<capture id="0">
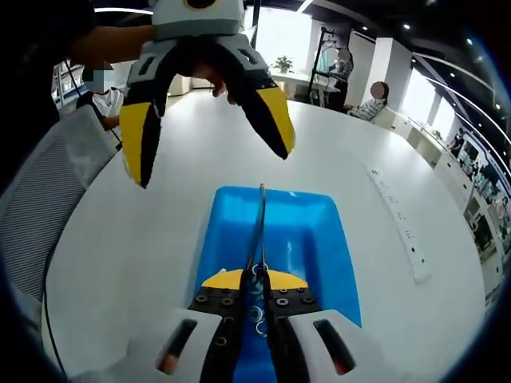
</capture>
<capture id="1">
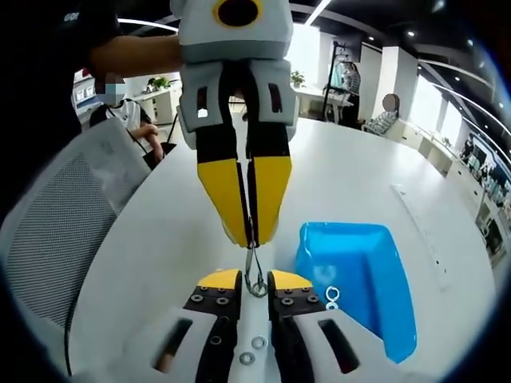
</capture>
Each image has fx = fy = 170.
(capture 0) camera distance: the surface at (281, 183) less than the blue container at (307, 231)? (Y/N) N.
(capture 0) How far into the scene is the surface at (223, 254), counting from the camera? It's 16.7 cm away.
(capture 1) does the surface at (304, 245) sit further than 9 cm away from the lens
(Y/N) Y.
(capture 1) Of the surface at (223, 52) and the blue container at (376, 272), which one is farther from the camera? The blue container at (376, 272), I'd say.
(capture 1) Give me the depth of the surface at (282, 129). The camera is 9.1 cm from the surface at (282, 129).
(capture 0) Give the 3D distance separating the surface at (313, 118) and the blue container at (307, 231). It comes to 45.6 cm.
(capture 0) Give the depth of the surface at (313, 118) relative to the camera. Around 50.6 cm.
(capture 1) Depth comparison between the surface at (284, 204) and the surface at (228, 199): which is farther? The surface at (284, 204), I'd say.
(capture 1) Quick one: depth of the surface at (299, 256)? Estimated at 16.7 cm.
